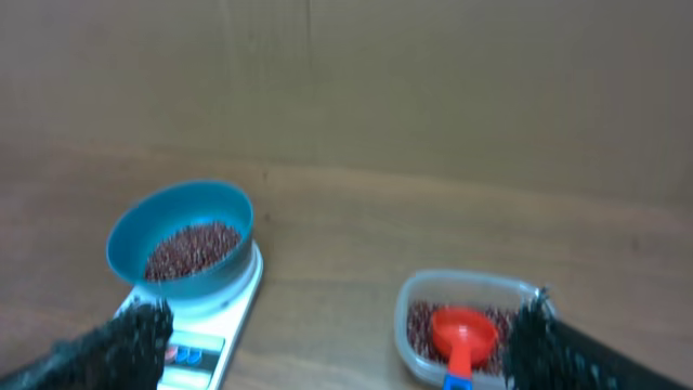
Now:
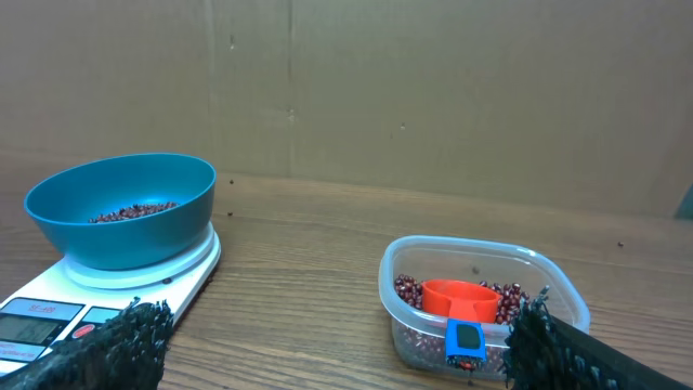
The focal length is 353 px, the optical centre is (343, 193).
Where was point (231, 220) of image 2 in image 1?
[268, 223]
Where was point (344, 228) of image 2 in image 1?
[369, 230]
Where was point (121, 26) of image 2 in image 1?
[143, 29]
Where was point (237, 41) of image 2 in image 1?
[257, 41]
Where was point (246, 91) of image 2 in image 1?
[270, 89]
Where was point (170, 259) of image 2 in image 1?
[225, 286]
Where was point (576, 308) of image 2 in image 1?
hidden
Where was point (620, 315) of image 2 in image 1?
[612, 329]
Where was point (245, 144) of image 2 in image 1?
[274, 136]
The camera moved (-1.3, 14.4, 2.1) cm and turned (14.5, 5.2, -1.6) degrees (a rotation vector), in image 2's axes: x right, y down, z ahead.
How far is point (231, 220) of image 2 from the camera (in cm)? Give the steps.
Match in image 1: (268, 223)
Lens distortion: small
Corrected for the turn = (268, 223) rotated by (-14.5, -5.2, 1.6) degrees = (226, 316)
Disparity in y = 316 - 220 = 96 px
Pixels from centre = 316 - 193 = 123 px
Depth = (focal length * move down - pixels from centre * move ahead) / disparity = (353 * 14.4 - 123 * 2.1) / 96 = (5083.2 - 258.3) / 96 = 4824.9 / 96 = 50.3 cm
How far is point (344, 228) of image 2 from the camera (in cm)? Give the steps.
Match in image 1: (369, 230)
Lens distortion: small
Corrected for the turn = (369, 230) rotated by (-14.5, -5.2, 1.6) degrees = (335, 325)
Disparity in y = 325 - 228 = 97 px
Pixels from centre = 325 - 193 = 132 px
Depth = (focal length * move down - pixels from centre * move ahead) / disparity = (353 * 14.4 - 132 * 2.1) / 97 = (5083.2 - 277.2) / 97 = 4806 / 97 = 49.5 cm
